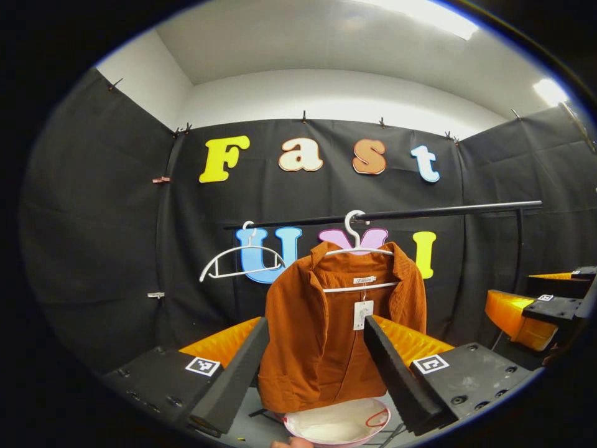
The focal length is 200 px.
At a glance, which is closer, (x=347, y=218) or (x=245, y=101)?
(x=347, y=218)

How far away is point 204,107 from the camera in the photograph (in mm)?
1395

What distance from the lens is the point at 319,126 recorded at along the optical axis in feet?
3.604

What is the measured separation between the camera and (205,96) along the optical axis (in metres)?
1.426

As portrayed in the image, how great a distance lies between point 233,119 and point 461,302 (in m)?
2.153

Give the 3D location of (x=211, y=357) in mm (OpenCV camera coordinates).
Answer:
(-49, 80, 76)

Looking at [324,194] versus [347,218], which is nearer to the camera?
[347,218]

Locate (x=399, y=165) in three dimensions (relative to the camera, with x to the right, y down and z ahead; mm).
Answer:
(580, -390, 1004)

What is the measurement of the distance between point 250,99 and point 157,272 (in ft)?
5.411

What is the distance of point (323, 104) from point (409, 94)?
0.910 meters

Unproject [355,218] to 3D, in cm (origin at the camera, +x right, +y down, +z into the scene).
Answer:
(12.8, -1.5, 43.4)

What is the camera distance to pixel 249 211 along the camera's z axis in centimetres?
102.1

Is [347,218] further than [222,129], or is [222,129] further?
[222,129]

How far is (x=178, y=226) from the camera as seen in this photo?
100.5cm

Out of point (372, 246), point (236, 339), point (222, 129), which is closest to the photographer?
point (236, 339)

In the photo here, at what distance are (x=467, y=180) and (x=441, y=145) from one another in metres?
0.333

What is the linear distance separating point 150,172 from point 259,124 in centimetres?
75.7

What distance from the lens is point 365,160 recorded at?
1.034 m

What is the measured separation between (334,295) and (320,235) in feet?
1.787

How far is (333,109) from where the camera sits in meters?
1.279

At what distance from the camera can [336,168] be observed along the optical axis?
3.421 ft

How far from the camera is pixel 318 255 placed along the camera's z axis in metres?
0.391

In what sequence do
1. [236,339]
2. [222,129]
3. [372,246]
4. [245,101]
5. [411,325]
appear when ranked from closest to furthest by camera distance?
[236,339]
[411,325]
[372,246]
[222,129]
[245,101]
